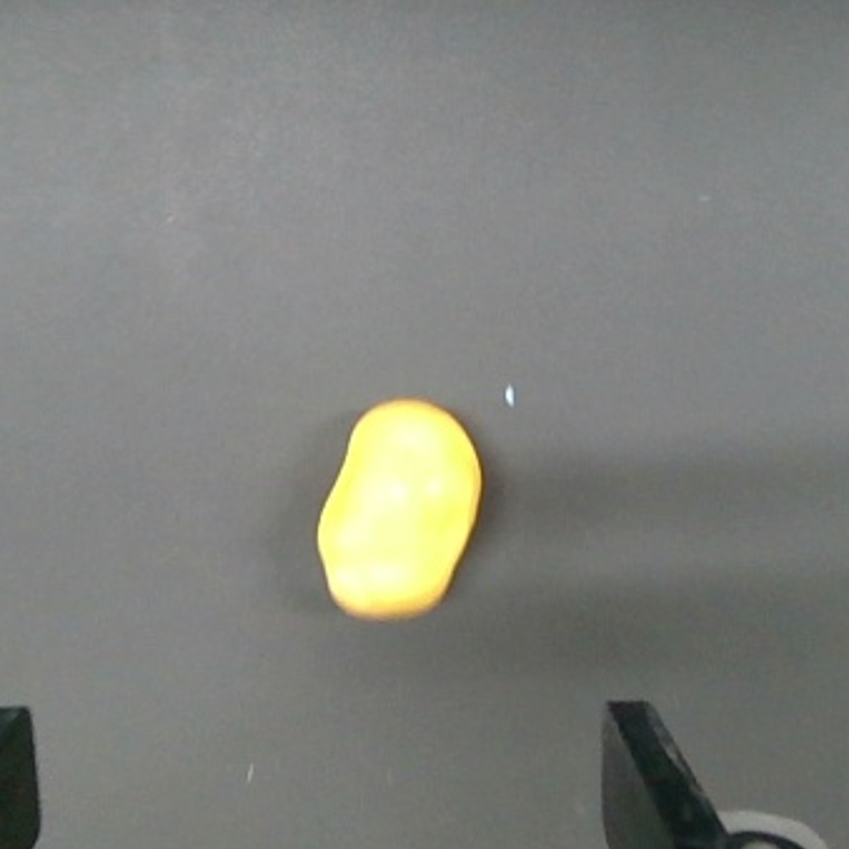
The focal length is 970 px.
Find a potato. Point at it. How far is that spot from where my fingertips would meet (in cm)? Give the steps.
Where the fingertips would meet: at (322, 768), depth ≈ 16.4 cm
Potato: at (399, 507), depth ≈ 39.8 cm
Forward = object depth - fingertip depth = 39.8 - 16.4 = 23.4 cm
Right of the fingertips ≈ 1.7 cm
Down from the fingertips ≈ -1.9 cm
Straight-line distance = √(forward² + right² + down²) = √(23.4² + 1.7² + (-1.9)²) = 23.5 cm
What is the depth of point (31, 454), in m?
0.45
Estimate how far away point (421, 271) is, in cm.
43.6
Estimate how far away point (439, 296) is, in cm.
43.8
